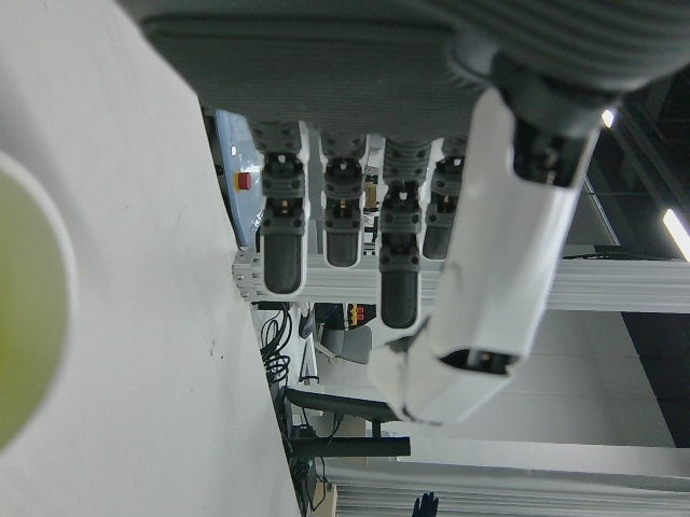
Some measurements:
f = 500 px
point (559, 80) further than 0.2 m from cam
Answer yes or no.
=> No
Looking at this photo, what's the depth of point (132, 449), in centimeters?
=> It's about 41.9 cm away.
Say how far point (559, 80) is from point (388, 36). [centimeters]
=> I get 2.5 cm.
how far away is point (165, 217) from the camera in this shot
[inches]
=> About 18.5 in from the camera.
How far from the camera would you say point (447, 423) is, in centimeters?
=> It's 10.6 cm away.
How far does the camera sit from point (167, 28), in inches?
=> It's about 3.0 in away.
